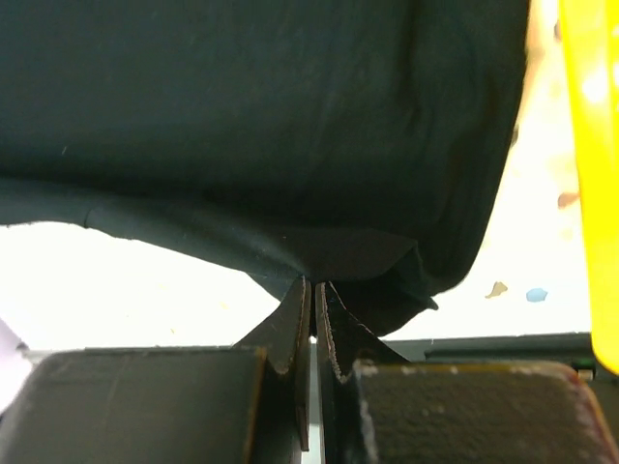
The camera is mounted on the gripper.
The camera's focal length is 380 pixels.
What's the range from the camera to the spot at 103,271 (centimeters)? Roughly 43.5cm.
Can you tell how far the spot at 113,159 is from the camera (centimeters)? Roughly 31.3cm.
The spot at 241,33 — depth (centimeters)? Roughly 21.8cm.
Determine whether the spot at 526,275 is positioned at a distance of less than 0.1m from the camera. No.
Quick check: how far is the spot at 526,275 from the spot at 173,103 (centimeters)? Roughly 25.7cm.
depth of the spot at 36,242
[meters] Roughly 0.467m.
